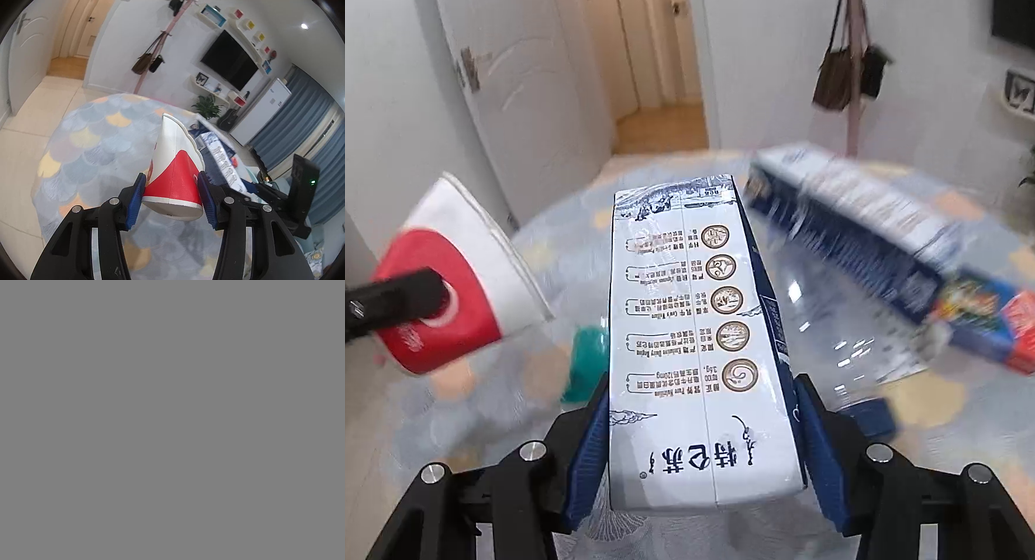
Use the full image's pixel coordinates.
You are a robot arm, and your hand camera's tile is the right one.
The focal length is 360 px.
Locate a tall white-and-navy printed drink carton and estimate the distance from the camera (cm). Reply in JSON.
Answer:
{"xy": [692, 335], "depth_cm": 10.7}

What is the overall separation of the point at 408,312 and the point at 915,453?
9.46 inches

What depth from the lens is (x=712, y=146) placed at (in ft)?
5.997

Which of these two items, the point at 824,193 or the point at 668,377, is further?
the point at 824,193

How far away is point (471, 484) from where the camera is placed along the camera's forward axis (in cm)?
6.2

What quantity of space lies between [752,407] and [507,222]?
69.80 inches

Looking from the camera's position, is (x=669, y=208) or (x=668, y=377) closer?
(x=668, y=377)

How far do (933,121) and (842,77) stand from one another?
60.4 centimetres

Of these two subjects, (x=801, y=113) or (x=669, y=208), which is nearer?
(x=669, y=208)

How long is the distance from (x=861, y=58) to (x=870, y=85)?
11.4 centimetres

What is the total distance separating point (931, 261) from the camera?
135 mm

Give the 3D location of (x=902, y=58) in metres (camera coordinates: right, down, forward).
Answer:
(0.909, -0.989, 1.148)

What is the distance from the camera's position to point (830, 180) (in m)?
0.180

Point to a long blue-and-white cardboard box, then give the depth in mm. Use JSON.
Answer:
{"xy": [873, 231], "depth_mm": 154}

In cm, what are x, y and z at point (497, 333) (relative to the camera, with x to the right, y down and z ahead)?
(-7.7, 2.1, 12.8)

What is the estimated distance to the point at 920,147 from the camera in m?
1.395

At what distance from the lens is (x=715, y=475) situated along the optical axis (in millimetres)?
82

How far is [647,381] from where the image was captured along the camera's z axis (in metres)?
0.099

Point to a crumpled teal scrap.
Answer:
(587, 365)

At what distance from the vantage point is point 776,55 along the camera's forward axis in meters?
1.365
